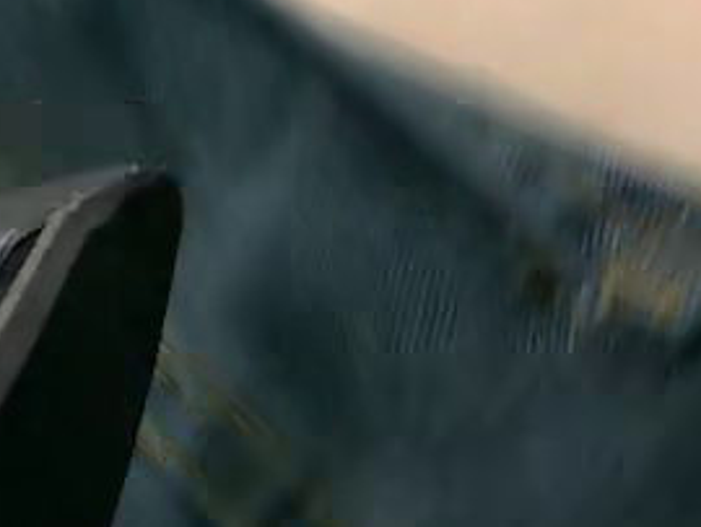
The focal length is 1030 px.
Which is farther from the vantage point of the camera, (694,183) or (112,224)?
(694,183)

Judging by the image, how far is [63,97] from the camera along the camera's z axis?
0.156 meters

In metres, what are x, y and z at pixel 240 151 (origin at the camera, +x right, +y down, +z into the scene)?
(-0.015, -0.016, 0.144)

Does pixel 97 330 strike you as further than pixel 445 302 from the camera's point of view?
No

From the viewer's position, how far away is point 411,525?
0.111 m

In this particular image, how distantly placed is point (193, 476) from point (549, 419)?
0.041 metres

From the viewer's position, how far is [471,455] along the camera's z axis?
0.113 metres

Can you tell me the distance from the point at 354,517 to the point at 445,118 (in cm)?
5.4

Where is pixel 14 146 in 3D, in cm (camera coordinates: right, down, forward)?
(-4.9, -1.7, 15.4)

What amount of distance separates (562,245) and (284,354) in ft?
0.117

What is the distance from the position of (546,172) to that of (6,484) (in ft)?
0.268

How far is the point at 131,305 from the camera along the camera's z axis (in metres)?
0.091

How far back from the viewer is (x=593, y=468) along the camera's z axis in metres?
0.106

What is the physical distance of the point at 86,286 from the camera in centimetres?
7.8

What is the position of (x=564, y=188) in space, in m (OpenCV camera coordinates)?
(0.027, -0.009, 0.127)

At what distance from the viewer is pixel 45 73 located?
159mm

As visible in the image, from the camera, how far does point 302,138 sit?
0.465ft

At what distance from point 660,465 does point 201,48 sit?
3.62 inches

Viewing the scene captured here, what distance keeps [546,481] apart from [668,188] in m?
0.040

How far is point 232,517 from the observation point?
4.66 inches
